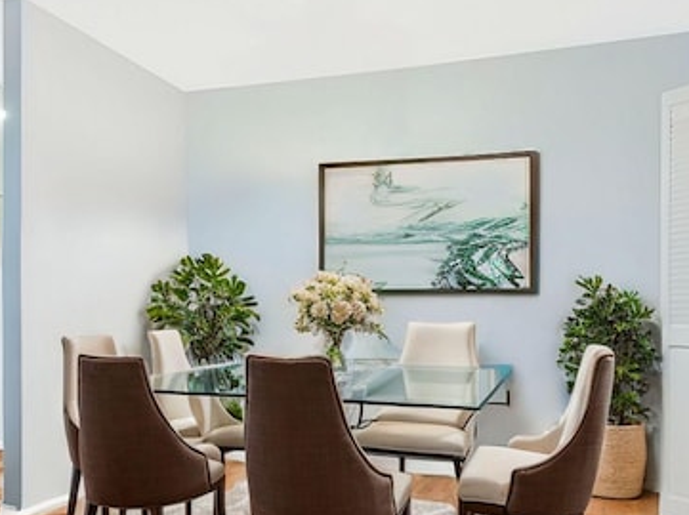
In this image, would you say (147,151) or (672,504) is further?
(147,151)

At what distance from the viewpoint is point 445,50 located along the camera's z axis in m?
5.01

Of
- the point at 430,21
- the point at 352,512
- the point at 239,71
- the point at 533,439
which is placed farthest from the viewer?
the point at 239,71

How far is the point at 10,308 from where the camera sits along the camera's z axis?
12.4ft

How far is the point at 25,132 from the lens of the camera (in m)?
3.85

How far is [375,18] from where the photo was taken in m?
4.42

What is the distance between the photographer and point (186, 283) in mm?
5221

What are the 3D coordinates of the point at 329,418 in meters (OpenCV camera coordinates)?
(-0.05, 0.50, 2.25)

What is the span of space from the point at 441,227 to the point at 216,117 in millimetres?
1962

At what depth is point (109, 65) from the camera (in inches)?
187

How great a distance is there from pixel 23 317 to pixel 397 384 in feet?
6.74

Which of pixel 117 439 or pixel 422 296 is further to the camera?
pixel 422 296

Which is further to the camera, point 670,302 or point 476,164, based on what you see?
point 476,164

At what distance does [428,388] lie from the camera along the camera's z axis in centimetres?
307

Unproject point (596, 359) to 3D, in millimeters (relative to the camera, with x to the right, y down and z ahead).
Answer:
(856, 356, 2647)

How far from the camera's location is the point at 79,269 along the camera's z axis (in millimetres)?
4346

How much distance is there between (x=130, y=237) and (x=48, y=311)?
3.47ft

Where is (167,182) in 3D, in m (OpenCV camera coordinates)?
(-1.33, -0.57, 5.45)

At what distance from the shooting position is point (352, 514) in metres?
2.30

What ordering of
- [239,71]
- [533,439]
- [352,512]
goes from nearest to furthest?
[352,512]
[533,439]
[239,71]

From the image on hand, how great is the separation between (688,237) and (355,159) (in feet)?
7.25

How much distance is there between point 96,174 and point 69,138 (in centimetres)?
35

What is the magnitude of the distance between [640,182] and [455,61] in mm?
1423
